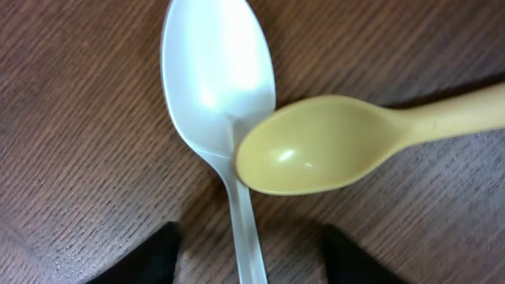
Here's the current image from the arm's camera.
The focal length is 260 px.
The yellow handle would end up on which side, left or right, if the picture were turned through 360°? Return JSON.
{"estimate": "right"}
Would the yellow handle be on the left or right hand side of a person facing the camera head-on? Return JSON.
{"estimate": "left"}
